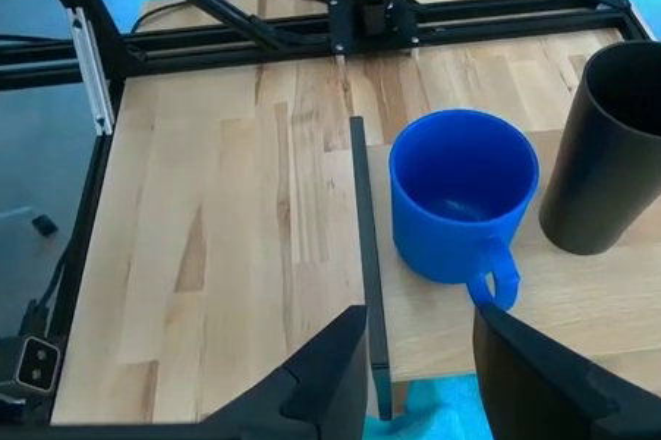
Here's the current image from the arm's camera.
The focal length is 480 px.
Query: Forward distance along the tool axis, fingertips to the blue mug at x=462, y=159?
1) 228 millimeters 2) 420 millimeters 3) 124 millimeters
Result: 1
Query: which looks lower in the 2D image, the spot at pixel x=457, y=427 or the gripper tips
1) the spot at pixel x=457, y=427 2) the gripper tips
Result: 1
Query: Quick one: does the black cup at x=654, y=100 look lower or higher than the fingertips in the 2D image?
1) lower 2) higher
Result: 2
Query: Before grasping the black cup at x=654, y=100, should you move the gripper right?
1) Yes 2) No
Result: 1
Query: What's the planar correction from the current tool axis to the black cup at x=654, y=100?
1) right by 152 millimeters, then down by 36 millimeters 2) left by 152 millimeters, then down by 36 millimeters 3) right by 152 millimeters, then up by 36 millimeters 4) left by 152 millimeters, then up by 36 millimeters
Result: 3
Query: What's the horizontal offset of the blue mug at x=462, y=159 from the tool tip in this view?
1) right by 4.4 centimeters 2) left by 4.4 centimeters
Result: 1
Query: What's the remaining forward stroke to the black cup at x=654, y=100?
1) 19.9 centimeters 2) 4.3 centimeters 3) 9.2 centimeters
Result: 1
